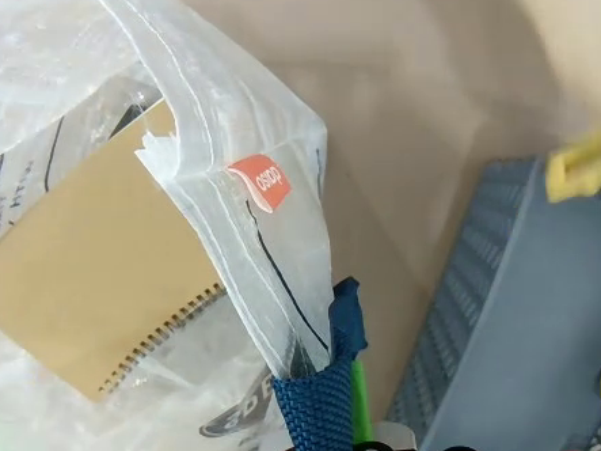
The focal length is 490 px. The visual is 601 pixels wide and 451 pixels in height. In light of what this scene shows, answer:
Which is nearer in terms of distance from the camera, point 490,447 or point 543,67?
point 543,67

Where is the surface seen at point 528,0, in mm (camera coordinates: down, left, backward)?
(-181, -180, -335)

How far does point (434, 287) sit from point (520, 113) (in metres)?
0.153

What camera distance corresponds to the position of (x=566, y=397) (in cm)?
38.3

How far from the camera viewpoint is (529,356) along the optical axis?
0.380 meters

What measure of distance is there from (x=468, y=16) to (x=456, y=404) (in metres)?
0.318

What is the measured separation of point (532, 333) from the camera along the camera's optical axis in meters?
0.377

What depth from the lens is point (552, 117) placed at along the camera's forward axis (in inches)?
13.74

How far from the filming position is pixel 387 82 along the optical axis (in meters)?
0.356

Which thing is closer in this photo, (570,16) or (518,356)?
(570,16)

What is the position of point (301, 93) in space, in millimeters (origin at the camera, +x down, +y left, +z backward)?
(-100, -1, -361)

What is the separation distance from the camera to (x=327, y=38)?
1.159ft

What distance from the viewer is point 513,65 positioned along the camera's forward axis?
0.346 m

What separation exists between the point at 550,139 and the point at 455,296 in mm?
153

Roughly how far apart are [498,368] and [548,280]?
0.086 m

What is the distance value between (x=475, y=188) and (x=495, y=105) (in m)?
0.067

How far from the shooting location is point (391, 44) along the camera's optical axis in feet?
1.150

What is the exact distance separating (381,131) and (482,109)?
0.264 ft

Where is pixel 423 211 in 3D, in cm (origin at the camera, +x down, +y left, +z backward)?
(-1.2, -9.4, -36.9)

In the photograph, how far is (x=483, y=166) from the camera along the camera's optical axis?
360 mm
